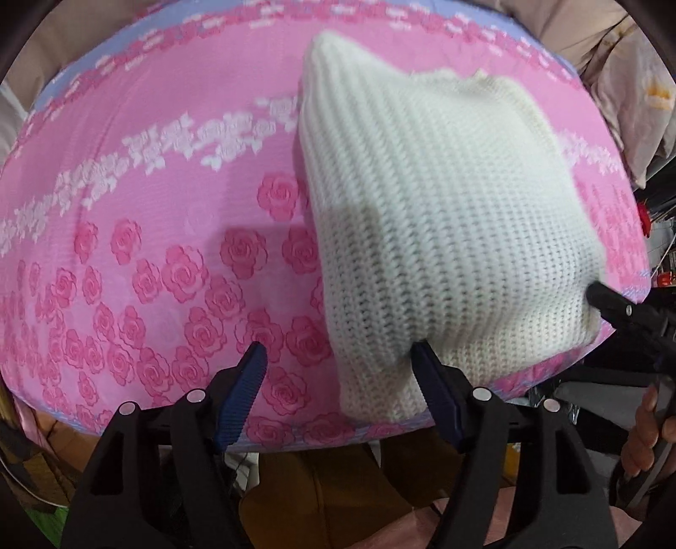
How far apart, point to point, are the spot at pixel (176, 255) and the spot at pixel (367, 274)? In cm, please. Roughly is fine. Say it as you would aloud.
Fourteen centimetres
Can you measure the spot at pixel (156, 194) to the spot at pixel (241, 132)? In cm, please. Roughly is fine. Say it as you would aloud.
Eight centimetres
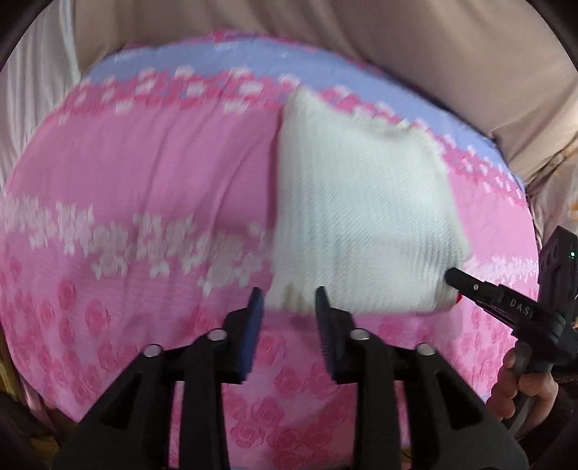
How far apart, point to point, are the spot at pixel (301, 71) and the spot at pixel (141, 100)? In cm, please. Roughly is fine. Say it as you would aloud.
Twenty-seven centimetres
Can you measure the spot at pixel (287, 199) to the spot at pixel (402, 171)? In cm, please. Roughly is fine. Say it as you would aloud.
Twelve centimetres
